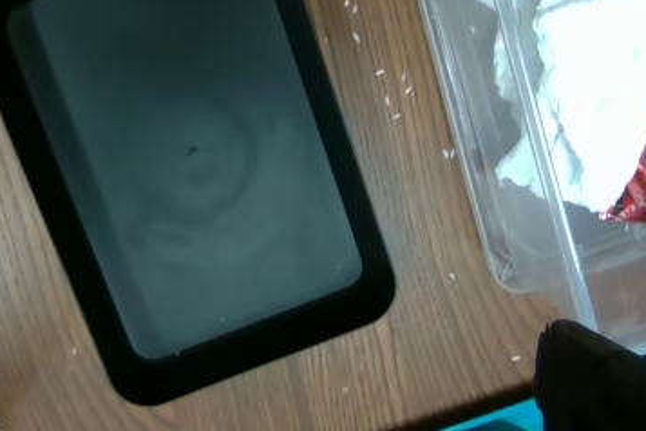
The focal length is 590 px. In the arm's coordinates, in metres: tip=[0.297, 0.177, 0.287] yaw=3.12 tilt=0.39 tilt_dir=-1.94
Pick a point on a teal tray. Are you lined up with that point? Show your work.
Teal tray: at (513, 422)
Where the gripper would land: (193, 145)
Error right in the image: about 0.233 m
Error up in the image: about -0.204 m
Image right, in the arm's axes = (cos(yaw), sin(yaw)) = (cos(3.12), sin(3.12)) = (-1.000, 0.022)
Image up, in the arm's axes = (-sin(yaw), cos(yaw)) = (-0.022, -1.000)
Move = error right * image right + error up * image up = 0.233 * (-1.000, 0.022) + (-0.204) * (-0.022, -1.000) = (-0.229, 0.209) m
Goal = tip + move = (0.297, 0.177) + (-0.229, 0.209) = (0.068, 0.386) m
Length of the move = sqrt((-0.229)^2 + 0.209^2) = 0.310 m
Lined up (within 0.02 m)? 0.310 >= 0.02, so no
